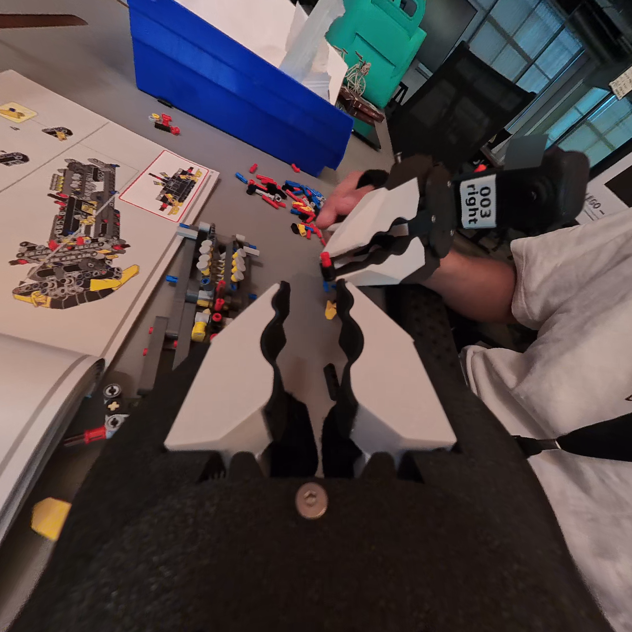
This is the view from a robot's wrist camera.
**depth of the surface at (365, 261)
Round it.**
approximately 16 centimeters

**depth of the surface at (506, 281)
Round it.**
approximately 39 centimeters

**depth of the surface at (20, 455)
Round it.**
approximately 10 centimeters

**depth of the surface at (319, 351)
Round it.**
approximately 25 centimeters

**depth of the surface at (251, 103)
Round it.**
approximately 35 centimeters

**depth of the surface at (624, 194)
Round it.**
approximately 54 centimeters

